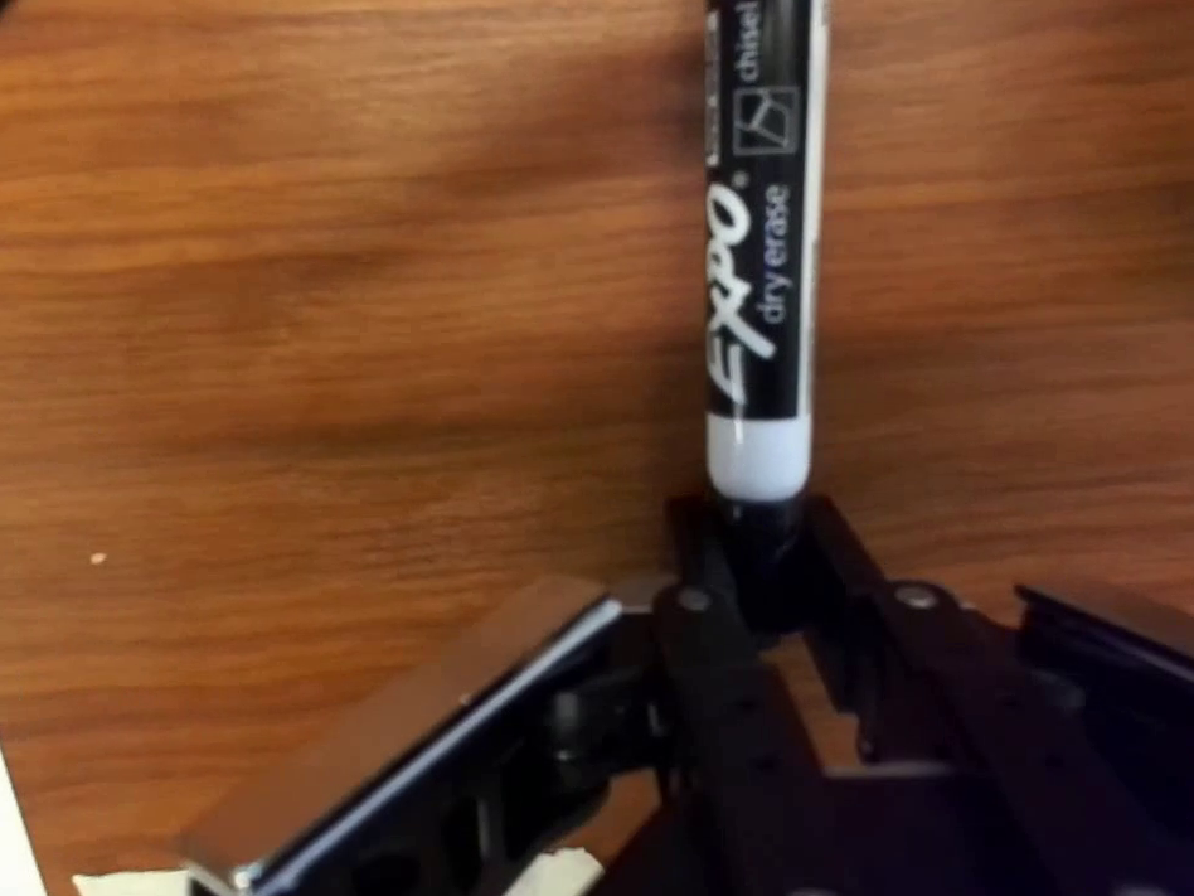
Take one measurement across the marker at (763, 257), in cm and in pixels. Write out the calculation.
Actual size ≈ 1.6 cm
Edges: (707, 257), (819, 258)
Size in the image = sqrt((819 - 707)^2 + (258 - 257)^2) = 112 px
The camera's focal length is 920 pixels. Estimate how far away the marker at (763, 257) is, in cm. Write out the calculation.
Distance = focal length * actual size / size in the image = 920 * 1.6 / 112 = 13.1 cm
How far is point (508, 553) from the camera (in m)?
0.171
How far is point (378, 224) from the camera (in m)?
0.154
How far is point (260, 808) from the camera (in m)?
0.088
